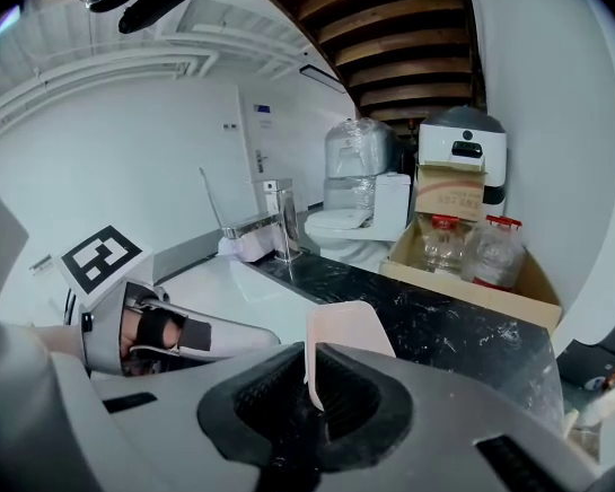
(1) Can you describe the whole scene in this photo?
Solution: A gripper camera looks over a dark, marbled countertop beside a white basin with a shiny metal faucet. Behind it are a white toilet, a cardboard box holding clear bottles with red tops, and grey-and-white machines, one of them wrapped in plastic. The room has white walls, and the underside of a wooden staircase is visible above.
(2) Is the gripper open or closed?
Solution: Closed, or nearly so
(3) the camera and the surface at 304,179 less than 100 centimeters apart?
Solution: no
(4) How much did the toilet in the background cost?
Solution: The photo gives no way to tell what the toilet cost.
